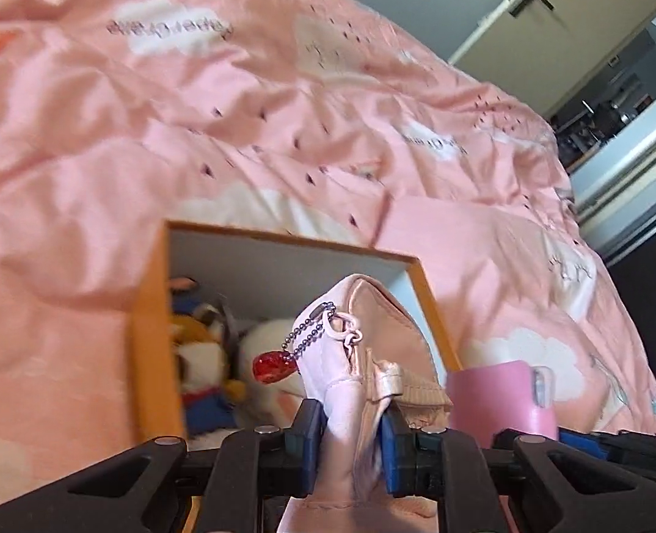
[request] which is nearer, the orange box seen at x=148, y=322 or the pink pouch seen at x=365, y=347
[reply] the pink pouch
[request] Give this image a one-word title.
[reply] Pouch
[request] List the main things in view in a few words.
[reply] Gripper, pale pink pouch, open box, toys, patterned bedding
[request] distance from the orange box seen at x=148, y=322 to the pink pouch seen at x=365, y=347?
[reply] 16.3 cm
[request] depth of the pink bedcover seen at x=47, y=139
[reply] 34.0 cm
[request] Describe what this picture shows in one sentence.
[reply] A black gripper holds a pale pink pouch with a red charm above an open, orange-edged box of toys on pink patterned bedding.
